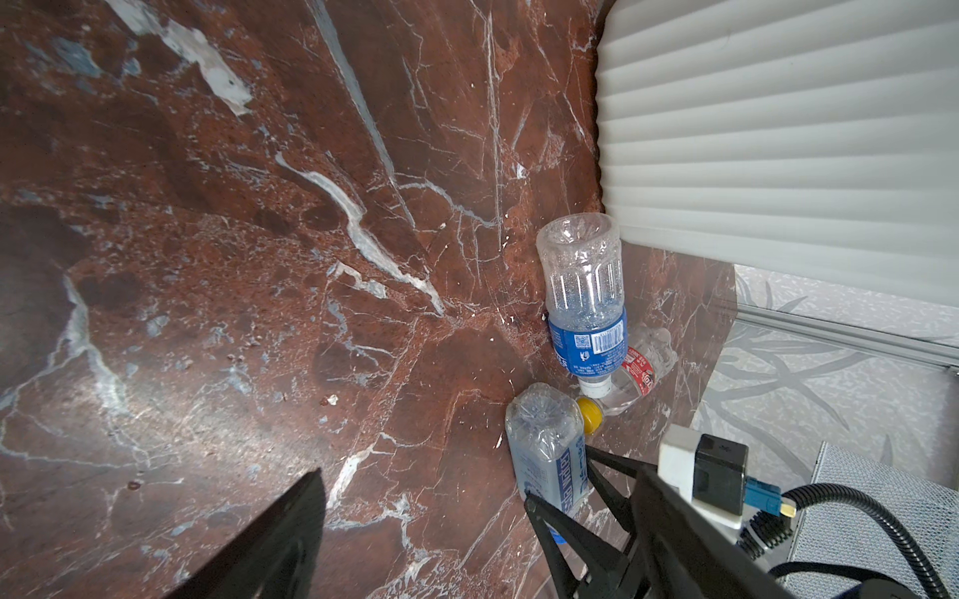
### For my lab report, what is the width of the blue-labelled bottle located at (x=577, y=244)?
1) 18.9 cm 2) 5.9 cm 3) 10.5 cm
2

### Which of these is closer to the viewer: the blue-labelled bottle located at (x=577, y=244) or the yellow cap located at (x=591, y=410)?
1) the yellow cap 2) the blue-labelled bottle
2

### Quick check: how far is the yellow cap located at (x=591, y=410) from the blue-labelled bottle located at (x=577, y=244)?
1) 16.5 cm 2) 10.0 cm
1

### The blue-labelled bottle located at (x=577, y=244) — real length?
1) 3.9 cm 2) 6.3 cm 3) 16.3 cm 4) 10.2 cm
3

